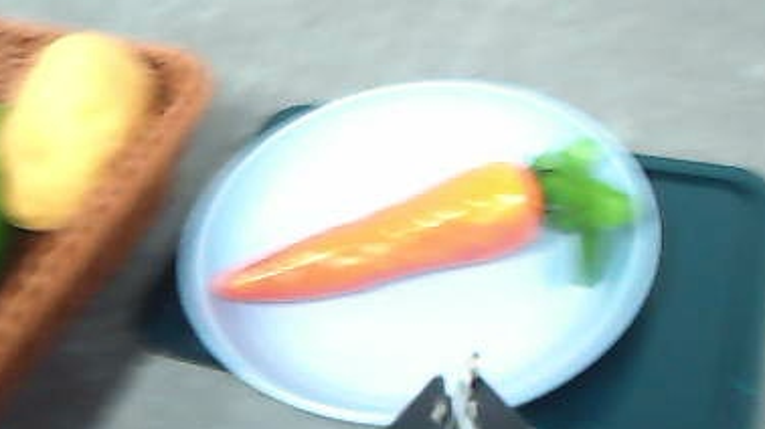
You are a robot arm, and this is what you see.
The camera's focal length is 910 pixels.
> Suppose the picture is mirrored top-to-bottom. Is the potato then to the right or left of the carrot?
left
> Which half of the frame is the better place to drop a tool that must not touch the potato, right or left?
right
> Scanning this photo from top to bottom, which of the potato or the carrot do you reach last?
the carrot
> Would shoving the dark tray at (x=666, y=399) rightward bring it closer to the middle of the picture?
no
